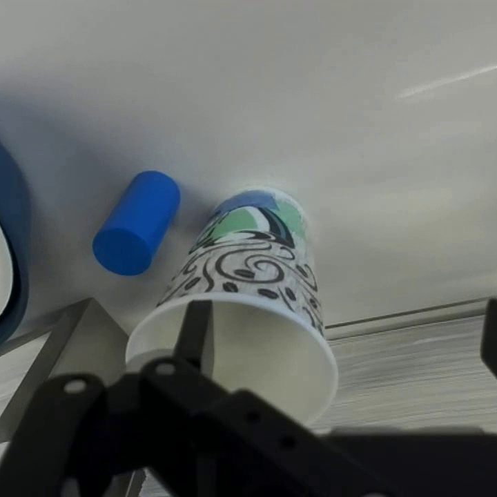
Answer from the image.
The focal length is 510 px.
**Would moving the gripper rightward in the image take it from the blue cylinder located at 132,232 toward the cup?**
yes

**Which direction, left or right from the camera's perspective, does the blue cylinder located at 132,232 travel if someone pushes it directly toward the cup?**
right

